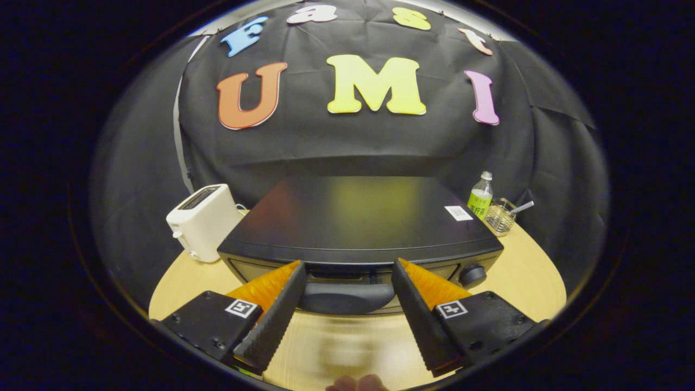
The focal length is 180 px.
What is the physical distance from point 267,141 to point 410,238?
1.958 ft

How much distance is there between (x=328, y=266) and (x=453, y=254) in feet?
0.38

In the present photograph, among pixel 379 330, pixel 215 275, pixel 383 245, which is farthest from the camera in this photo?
pixel 215 275

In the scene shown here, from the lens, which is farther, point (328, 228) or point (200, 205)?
point (200, 205)

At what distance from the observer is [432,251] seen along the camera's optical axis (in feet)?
0.49

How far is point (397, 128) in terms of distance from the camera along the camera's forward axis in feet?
1.81

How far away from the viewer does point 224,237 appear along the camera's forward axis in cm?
37.9

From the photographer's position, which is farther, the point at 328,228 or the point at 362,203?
the point at 362,203

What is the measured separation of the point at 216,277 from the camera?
0.960 feet

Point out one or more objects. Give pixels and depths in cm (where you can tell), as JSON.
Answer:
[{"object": "black toaster oven", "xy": [358, 222], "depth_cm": 19.5}, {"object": "white pop-up toaster", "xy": [202, 228], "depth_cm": 29.9}, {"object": "round wooden table", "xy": [532, 282]}, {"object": "small wire basket", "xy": [500, 217]}, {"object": "green-labelled bottle", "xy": [480, 198], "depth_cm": 34.5}, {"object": "round black knob", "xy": [472, 275], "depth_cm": 15.1}]

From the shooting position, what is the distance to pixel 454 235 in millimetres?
165

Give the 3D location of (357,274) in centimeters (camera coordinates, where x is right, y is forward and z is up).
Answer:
(0.5, 14.4, -7.2)

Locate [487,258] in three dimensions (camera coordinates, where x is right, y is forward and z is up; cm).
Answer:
(14.8, 14.3, -7.0)

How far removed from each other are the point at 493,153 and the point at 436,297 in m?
0.83

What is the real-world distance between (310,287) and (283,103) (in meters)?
0.64

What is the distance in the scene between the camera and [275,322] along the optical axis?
66 mm

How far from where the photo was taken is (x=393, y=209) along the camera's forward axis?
0.22 meters

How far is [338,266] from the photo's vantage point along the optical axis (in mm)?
142
